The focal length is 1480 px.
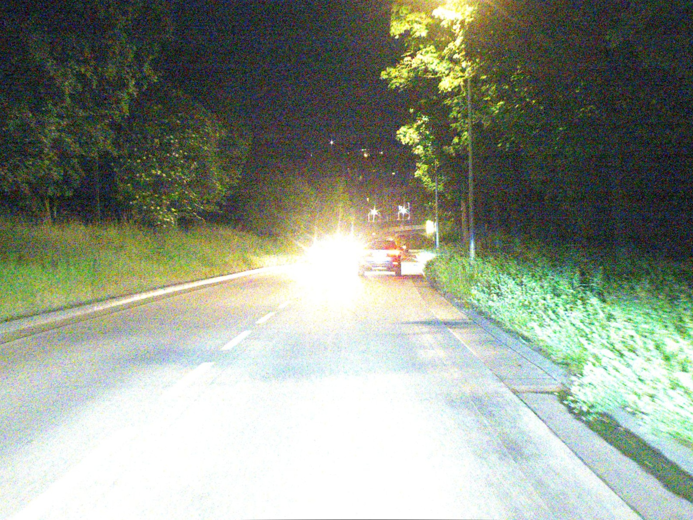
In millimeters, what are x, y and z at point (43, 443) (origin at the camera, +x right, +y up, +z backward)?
(-2208, -1331, -10836)

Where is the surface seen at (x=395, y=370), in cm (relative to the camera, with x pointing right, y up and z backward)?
(55, -125, -1682)

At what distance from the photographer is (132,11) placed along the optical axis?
35.0 m

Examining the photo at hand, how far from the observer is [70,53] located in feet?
107

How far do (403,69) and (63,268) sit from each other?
1918 cm

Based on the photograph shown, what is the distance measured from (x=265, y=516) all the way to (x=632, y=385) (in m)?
4.06

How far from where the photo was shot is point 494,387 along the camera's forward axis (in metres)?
14.9

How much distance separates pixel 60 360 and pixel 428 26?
26908mm

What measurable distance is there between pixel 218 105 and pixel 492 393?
51.1 m

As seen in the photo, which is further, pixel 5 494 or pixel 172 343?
pixel 172 343

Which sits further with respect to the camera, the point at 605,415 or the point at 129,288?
the point at 129,288

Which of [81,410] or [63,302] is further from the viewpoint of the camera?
[63,302]

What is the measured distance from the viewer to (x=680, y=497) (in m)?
8.87

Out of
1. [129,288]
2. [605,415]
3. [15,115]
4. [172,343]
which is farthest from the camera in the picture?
[129,288]

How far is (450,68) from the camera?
43431 millimetres

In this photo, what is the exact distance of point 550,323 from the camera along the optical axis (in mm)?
17807

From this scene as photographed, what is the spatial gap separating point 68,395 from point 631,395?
558 cm

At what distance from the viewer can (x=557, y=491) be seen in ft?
29.0

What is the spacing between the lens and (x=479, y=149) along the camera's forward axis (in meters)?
43.5

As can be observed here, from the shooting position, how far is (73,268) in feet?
98.6

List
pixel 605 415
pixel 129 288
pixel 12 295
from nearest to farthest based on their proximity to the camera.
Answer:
pixel 605 415, pixel 12 295, pixel 129 288

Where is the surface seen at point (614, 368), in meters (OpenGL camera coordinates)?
(2.31, -0.93, -12.79)

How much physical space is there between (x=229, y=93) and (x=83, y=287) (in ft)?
105
